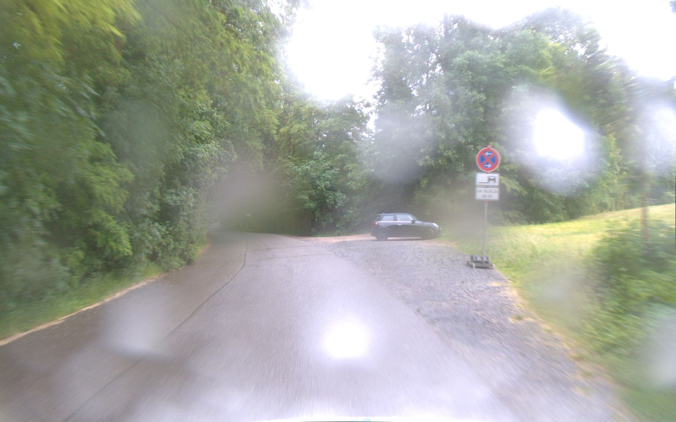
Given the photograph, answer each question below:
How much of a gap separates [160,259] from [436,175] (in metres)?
27.6

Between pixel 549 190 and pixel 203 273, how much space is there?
26269 millimetres

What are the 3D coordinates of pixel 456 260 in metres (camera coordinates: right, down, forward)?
(3.35, 1.48, 16.81)

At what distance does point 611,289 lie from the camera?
8320 mm

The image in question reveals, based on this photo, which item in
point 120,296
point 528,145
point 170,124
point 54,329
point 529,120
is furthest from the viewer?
point 528,145

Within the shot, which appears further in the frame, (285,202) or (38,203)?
(285,202)

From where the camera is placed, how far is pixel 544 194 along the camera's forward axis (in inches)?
1415

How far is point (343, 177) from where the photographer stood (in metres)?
44.0

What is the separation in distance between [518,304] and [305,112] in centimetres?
3886

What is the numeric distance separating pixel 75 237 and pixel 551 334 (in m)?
11.1

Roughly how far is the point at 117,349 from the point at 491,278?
8420 millimetres

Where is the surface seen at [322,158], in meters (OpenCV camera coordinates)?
(-1.56, -3.49, 42.27)

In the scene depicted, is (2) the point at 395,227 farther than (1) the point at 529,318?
Yes

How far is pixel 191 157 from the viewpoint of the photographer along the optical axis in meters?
17.4

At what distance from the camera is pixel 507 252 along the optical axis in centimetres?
1731

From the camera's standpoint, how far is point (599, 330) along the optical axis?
691 centimetres

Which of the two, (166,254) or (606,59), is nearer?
(606,59)

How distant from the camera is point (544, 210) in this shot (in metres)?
36.5

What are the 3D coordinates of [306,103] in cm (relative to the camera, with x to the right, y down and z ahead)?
(-312, -832, 4773)

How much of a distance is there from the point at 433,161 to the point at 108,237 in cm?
2533

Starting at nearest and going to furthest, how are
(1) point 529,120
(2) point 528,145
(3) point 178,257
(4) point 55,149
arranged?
(4) point 55,149
(3) point 178,257
(1) point 529,120
(2) point 528,145

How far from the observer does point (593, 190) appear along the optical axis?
38.3 metres

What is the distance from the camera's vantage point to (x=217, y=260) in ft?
72.0
